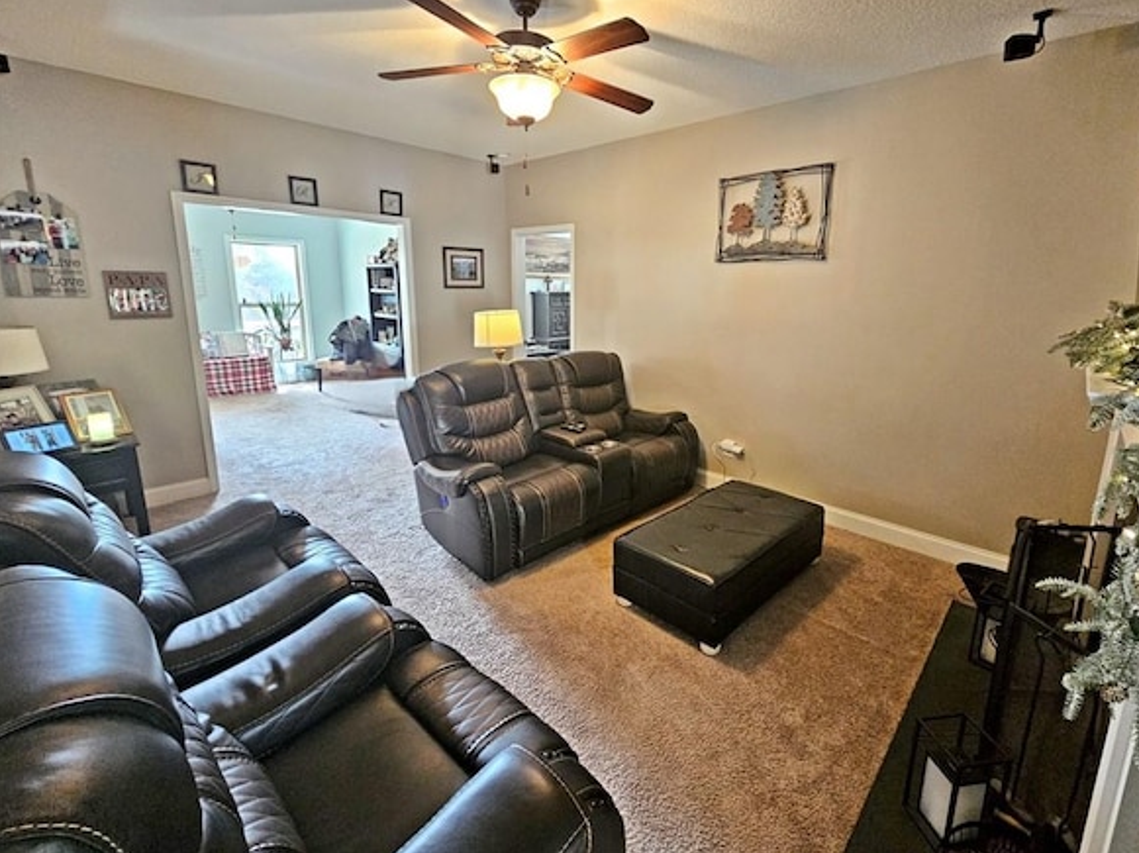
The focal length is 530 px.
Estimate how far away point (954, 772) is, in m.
1.40
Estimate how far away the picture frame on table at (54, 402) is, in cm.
307.6
